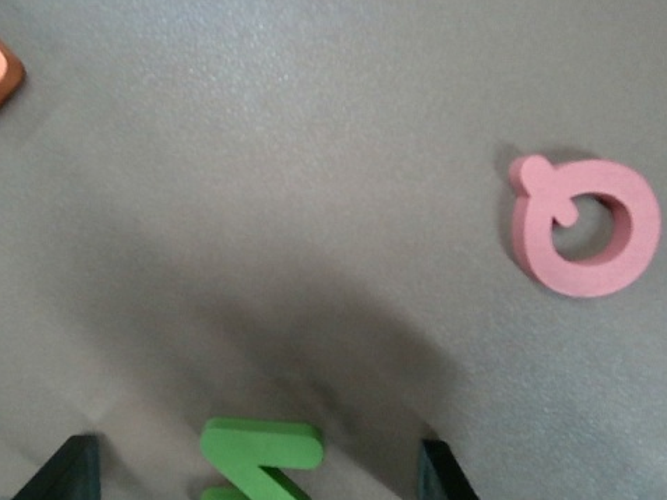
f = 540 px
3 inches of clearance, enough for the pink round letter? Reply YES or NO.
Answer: YES
